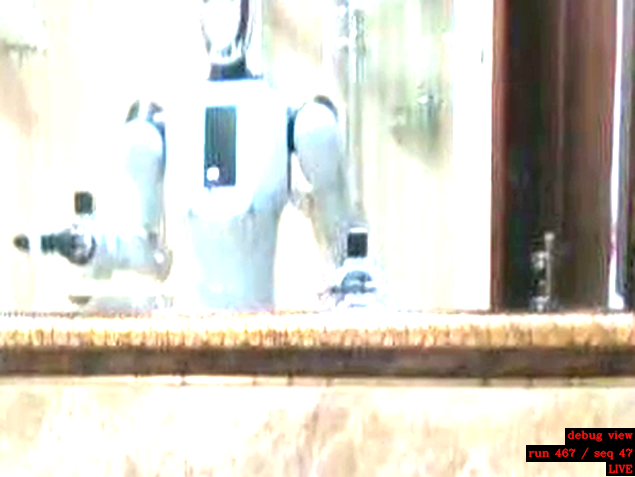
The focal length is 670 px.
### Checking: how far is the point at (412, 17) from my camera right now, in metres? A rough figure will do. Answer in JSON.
{"value_m": 2.3}

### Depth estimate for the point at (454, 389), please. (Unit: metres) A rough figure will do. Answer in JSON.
{"value_m": 0.7}

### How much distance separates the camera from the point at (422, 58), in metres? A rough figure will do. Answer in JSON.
{"value_m": 2.3}

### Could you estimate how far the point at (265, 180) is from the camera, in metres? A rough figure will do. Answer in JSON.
{"value_m": 1.4}

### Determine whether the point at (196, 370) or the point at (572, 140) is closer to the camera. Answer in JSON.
{"value": "point at (196, 370)"}

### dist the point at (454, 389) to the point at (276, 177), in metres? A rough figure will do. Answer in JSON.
{"value_m": 0.8}

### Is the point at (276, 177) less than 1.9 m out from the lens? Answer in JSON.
{"value": true}

